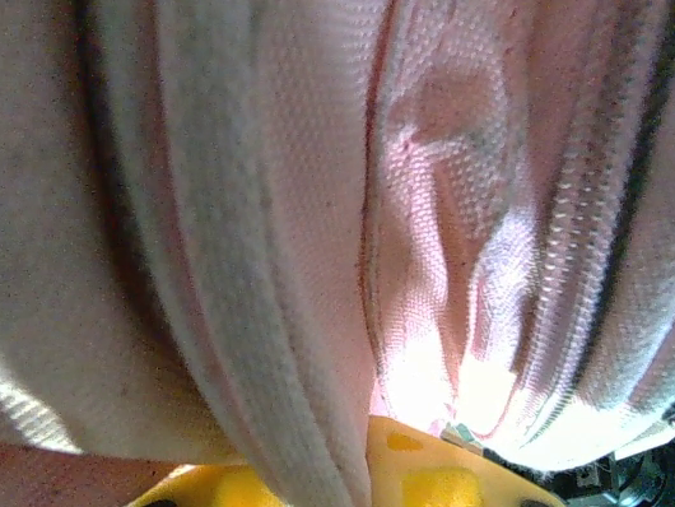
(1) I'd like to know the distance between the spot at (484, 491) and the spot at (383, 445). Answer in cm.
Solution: It's about 1.7 cm.
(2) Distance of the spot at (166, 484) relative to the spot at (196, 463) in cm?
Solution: It comes to 0.7 cm.
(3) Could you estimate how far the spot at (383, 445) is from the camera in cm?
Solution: Depth: 7.9 cm.
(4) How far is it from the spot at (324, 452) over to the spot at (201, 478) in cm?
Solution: Close to 1.8 cm.
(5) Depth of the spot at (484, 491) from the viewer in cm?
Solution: Estimated at 6.7 cm.
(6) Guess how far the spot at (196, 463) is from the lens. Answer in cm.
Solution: About 7.2 cm from the camera.
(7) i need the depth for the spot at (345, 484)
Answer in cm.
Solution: Depth: 6.5 cm.
